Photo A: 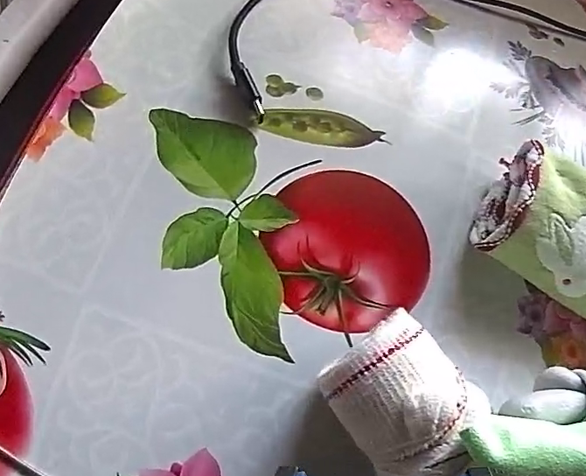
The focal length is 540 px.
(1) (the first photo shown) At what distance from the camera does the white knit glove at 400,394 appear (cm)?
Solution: 15.3 cm
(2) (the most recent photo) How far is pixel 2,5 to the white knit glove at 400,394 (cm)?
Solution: 26.7 cm
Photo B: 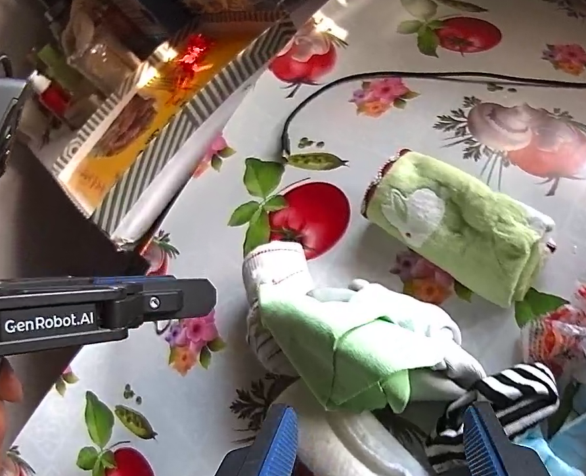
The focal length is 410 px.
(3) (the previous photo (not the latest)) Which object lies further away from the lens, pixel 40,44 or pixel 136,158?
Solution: pixel 40,44
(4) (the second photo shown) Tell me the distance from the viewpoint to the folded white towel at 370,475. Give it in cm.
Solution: 17.6 cm
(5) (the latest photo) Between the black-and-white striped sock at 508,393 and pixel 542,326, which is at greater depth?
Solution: pixel 542,326
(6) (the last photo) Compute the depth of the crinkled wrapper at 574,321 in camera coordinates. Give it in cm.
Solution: 15.9 cm
